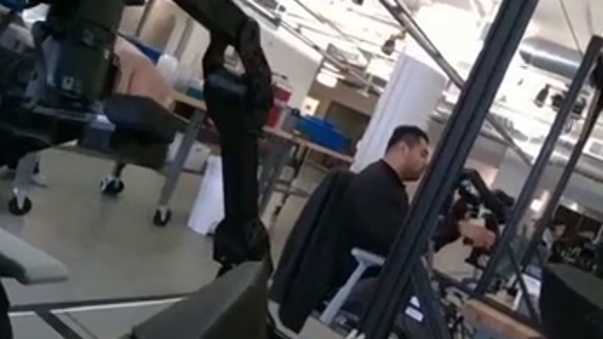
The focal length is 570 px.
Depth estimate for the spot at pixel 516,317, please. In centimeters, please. about 195.4 cm
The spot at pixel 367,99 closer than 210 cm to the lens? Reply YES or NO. NO
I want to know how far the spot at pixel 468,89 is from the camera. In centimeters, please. about 72.0 cm
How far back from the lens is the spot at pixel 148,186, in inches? about 207.0 in
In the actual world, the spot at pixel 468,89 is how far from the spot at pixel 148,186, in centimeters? about 481.3 cm
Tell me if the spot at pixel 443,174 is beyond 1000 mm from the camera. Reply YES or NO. NO
